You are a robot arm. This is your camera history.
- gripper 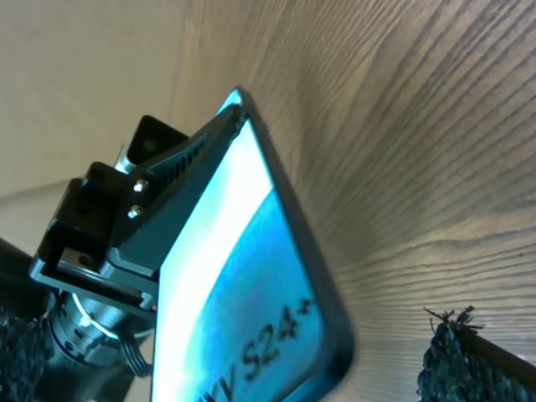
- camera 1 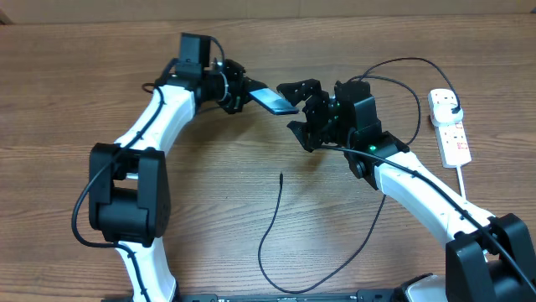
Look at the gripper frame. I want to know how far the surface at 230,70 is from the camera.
44.4 cm.
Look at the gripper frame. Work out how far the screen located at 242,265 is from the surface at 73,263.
9.7 cm.
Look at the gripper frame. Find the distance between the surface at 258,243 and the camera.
9.9 cm.
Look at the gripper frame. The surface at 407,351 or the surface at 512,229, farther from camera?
The surface at 407,351.
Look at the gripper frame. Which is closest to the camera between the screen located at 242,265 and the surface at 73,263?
The screen located at 242,265.
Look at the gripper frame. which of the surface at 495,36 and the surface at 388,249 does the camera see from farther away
The surface at 388,249.
